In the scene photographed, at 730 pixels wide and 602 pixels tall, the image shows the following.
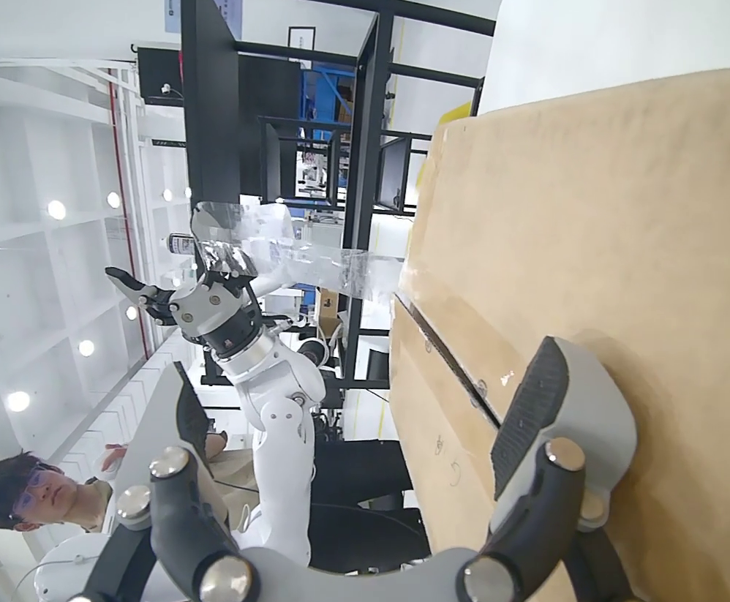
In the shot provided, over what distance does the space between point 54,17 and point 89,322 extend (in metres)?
3.243

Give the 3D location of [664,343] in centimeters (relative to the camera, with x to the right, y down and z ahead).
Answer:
(7.1, 1.0, 7.8)

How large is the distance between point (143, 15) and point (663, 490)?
3892mm

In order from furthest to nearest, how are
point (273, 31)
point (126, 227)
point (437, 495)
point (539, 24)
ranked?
point (126, 227) > point (273, 31) > point (539, 24) > point (437, 495)

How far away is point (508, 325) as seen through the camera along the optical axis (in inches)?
5.32

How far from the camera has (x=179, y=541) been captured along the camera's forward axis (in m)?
0.062

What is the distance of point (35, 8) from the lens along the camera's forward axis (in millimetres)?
2525

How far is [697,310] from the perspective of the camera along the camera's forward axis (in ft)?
0.234

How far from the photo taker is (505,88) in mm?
470

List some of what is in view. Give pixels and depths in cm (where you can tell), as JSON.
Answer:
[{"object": "tape", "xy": [328, 268]}, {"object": "box", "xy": [685, 271], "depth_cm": 7.4}]

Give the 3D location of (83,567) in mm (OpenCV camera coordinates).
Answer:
(-377, 355, 448)

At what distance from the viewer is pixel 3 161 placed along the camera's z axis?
3.321 meters

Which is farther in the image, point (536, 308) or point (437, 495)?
point (437, 495)

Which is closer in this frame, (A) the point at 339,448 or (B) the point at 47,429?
(A) the point at 339,448

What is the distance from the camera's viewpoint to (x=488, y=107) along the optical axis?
0.510m

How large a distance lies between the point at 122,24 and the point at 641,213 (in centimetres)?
389.3

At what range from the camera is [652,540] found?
3.03 inches

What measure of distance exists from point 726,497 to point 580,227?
7.5cm
